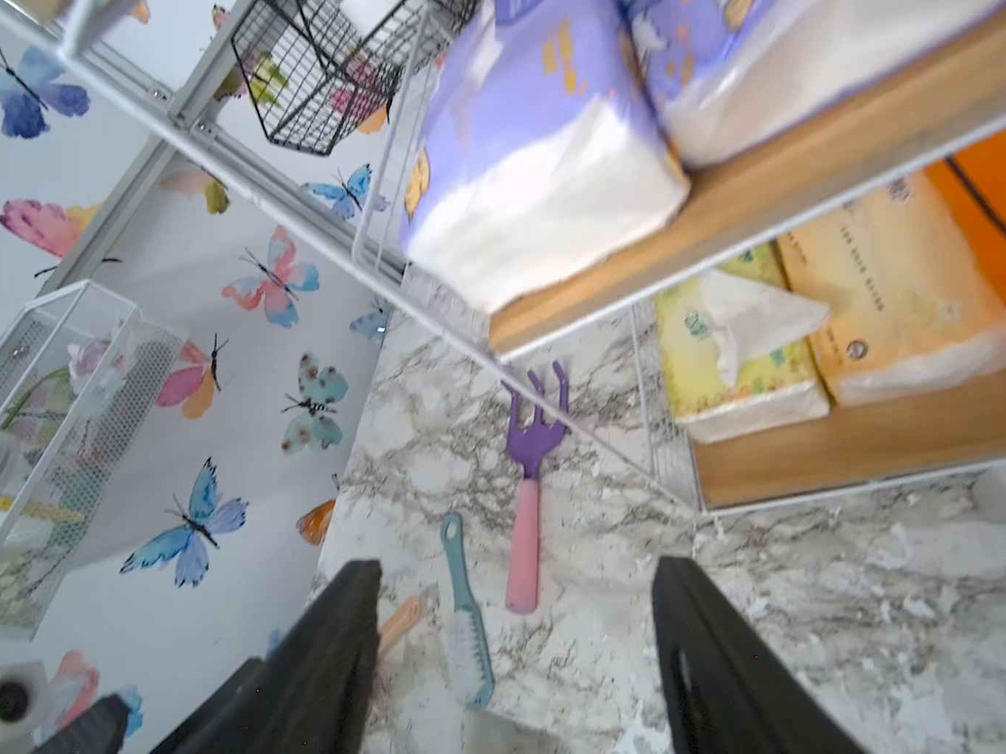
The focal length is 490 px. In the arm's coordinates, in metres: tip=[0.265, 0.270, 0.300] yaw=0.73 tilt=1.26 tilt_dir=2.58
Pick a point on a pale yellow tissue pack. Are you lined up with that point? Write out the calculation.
Pale yellow tissue pack: pixel (921, 329)
Going straight down, the gripper lands at: (856, 699)
Error right in the picture: about 0.106 m
Error up in the picture: about 0.150 m
Picture right, in the arm's axes = (cos(yaw), sin(yaw)) = (cos(0.73), sin(0.73)) = (0.745, 0.667)
Picture up, in the arm's axes = (-sin(yaw), cos(yaw)) = (-0.667, 0.745)
Move = error right * picture right + error up * picture up = 0.106 * (0.745, 0.667) + 0.150 * (-0.667, 0.745) = (-0.021, 0.182) m
Goal = tip + move = (0.265, 0.270) + (-0.021, 0.182) = (0.244, 0.452) m
Distance to move = sqrt((-0.021)^2 + 0.182^2) = 0.183 m
Lined up (within 0.02 m)? 0.183 >= 0.02, so no
